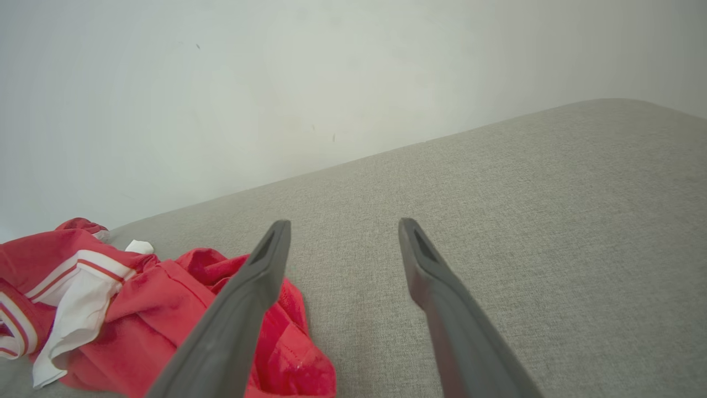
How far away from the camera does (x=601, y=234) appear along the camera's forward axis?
7.11 inches

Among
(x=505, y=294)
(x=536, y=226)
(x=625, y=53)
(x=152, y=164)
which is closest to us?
(x=505, y=294)

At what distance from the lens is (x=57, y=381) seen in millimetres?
230

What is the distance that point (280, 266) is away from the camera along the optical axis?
3.66 inches

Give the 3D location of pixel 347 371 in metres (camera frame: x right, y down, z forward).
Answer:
(-0.005, 0.093, 0.165)

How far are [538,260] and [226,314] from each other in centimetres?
19.2

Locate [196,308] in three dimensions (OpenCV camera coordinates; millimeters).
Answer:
(-112, 63, 190)

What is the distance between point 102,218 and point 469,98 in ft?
3.275

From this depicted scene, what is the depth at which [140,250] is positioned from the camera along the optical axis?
1.174ft

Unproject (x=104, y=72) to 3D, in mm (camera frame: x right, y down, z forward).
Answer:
(-521, -306, 540)

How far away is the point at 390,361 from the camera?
161 millimetres

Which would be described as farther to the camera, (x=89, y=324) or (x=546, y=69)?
(x=546, y=69)

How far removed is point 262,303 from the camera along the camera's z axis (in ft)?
0.269

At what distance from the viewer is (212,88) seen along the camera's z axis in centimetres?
53.8

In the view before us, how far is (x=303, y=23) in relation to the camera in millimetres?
466

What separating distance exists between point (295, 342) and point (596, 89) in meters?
0.645

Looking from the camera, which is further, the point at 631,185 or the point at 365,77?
the point at 365,77

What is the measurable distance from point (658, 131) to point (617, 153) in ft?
0.230

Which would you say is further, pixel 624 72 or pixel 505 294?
pixel 624 72

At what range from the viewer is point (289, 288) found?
8.38 inches

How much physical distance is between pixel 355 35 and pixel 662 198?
1.547 feet

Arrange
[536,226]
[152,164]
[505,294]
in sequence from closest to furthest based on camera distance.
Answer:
[505,294], [536,226], [152,164]

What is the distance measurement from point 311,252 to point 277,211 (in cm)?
11.6
